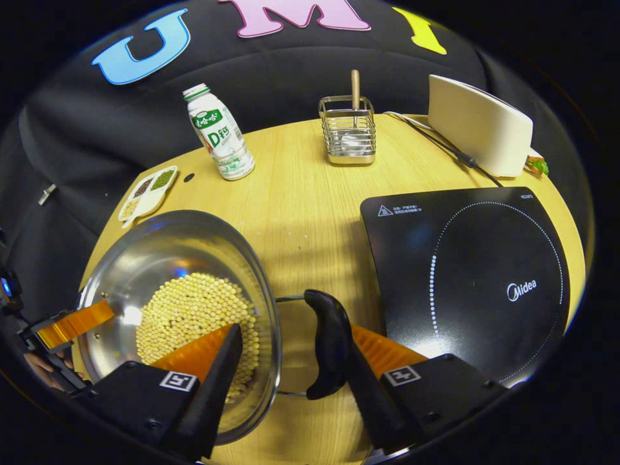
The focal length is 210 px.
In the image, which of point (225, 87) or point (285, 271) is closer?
point (285, 271)

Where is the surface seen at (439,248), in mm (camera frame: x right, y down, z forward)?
(105, 14, 143)

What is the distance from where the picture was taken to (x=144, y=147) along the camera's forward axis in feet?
1.51

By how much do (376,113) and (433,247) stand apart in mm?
603

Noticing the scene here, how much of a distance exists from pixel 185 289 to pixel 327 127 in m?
0.30

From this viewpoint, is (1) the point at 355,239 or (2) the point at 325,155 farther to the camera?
(2) the point at 325,155

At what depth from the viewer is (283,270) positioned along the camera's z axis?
214mm

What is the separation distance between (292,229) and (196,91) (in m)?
0.27

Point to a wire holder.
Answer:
(349,132)

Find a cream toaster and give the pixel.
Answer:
(480, 132)

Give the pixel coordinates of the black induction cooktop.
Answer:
(469,277)

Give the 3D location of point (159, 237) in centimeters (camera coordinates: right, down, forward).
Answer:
(-16.8, 0.5, 18.7)

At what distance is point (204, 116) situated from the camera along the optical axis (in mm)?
225

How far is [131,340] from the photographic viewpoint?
14.5 cm

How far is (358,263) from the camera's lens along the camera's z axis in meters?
0.20

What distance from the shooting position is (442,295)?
0.396ft

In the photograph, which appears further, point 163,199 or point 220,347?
point 163,199

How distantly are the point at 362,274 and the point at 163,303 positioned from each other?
22.4 centimetres

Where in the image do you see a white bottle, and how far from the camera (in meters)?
(217, 132), 0.252 meters

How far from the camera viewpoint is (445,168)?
0.27 m

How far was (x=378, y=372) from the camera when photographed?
72 millimetres
